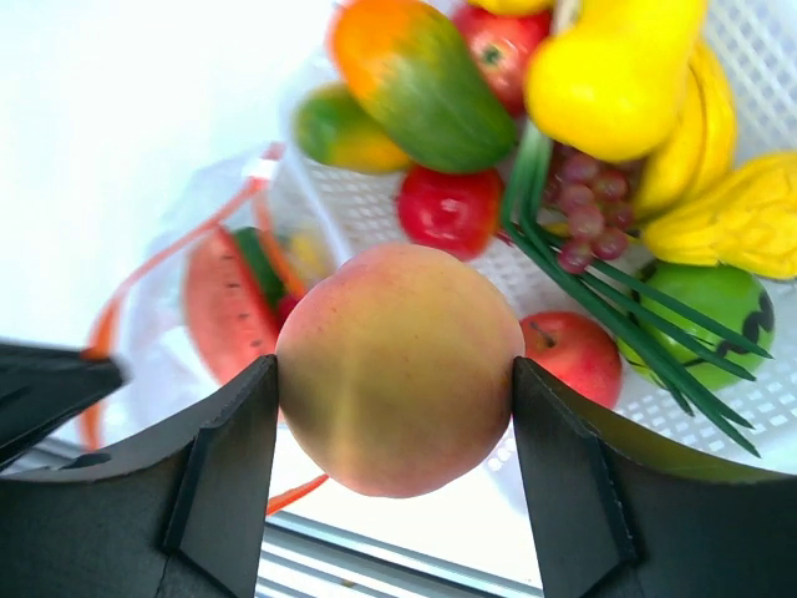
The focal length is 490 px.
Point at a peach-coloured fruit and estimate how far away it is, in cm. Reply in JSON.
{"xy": [396, 349], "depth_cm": 12.9}
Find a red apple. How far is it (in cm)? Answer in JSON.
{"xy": [577, 351], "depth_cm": 29.4}
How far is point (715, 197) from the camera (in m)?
0.250
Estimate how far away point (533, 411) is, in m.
0.121
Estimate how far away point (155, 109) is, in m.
0.489
